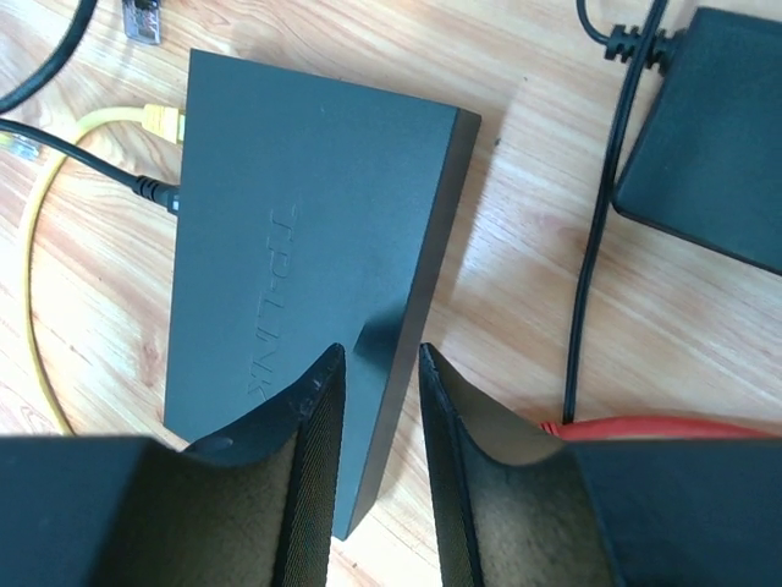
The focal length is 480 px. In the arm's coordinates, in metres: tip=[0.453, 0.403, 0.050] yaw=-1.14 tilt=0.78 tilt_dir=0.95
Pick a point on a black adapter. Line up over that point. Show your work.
Black adapter: pixel (716, 135)
Spot straight below the gripper: (385, 354)
Error right in the picture ≈ 0.080 m
Error up in the picture ≈ 0.062 m
Picture right, in the arm's axes = (cos(yaw), sin(yaw)) = (cos(-1.14), sin(-1.14)) = (0.418, -0.909)
Picture up, in the arm's axes = (-sin(yaw), cos(yaw)) = (0.909, 0.418)
Move = error right × picture right + error up × picture up = 0.080 × (0.418, -0.909) + 0.062 × (0.909, 0.418) = (0.090, -0.047) m
Target = tip + move = (0.453, 0.403) + (0.090, -0.047) = (0.543, 0.356) m
Distance to move = √(0.090² + (-0.047)²) = 0.102 m
Already lined up (within 0.02 m)? 0.102 ≥ 0.02, so no
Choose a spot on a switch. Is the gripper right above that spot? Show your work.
Switch: pixel (306, 220)
Spot straight below the gripper: (385, 354)
Error right in the picture ≈ -0.027 m
Error up in the picture ≈ 0.041 m
Picture right, in the arm's axes = (cos(yaw), sin(yaw)) = (cos(-1.14), sin(-1.14)) = (0.418, -0.909)
Picture up, in the arm's axes = (-sin(yaw), cos(yaw)) = (0.909, 0.418)
Move = error right × picture right + error up × picture up = -0.027 × (0.418, -0.909) + 0.041 × (0.909, 0.418) = (0.026, 0.042) m
Target = tip + move = (0.453, 0.403) + (0.026, 0.042) = (0.479, 0.445) m
Distance to move = √(0.026² + 0.042²) = 0.049 m
Lined up (within 0.02 m)? 0.049 ≥ 0.02, so no
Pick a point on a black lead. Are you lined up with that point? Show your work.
Black lead: pixel (147, 191)
Spot straight below the gripper: (385, 354)
Error right in the picture ≈ -0.113 m
Error up in the picture ≈ 0.051 m
Picture right, in the arm's axes = (cos(yaw), sin(yaw)) = (cos(-1.14), sin(-1.14)) = (0.418, -0.909)
Picture up, in the arm's axes = (-sin(yaw), cos(yaw)) = (0.909, 0.418)
Move = error right × picture right + error up × picture up = -0.113 × (0.418, -0.909) + 0.051 × (0.909, 0.418) = (-0.001, 0.124) m
Target = tip + move = (0.453, 0.403) + (-0.001, 0.124) = (0.452, 0.527) m
Distance to move = √((-0.001)² + 0.124²) = 0.124 m
Lined up (within 0.02 m)? 0.124 ≥ 0.02, so no
